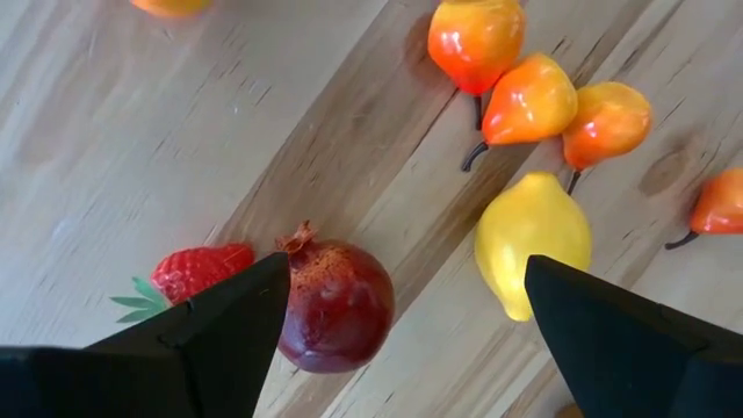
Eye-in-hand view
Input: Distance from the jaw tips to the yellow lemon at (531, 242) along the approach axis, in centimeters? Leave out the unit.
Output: 3.0
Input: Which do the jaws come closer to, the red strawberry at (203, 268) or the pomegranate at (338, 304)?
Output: pomegranate
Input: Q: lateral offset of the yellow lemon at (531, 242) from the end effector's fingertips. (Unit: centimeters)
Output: 4.8 to the right
